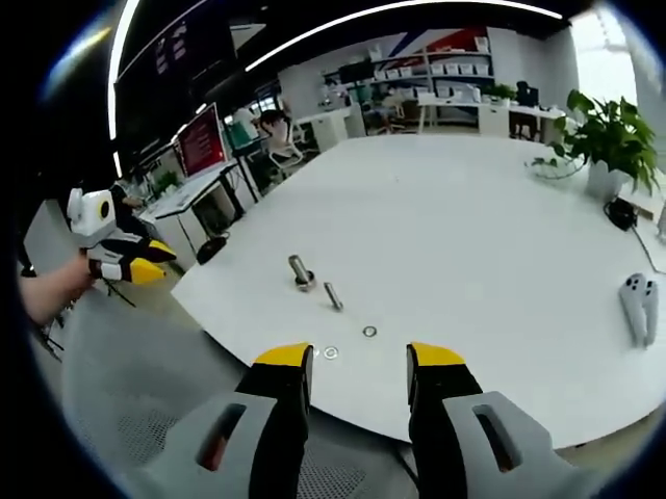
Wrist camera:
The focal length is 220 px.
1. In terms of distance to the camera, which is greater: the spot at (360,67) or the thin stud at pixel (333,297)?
the spot at (360,67)
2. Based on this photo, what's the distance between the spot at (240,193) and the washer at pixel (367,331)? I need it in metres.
roughly 2.532m
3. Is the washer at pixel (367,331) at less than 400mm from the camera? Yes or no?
yes
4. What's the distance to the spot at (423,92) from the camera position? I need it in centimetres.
roughly 389.7cm
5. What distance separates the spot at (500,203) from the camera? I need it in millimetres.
roughly 430mm
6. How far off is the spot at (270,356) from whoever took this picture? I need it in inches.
roughly 3.5in
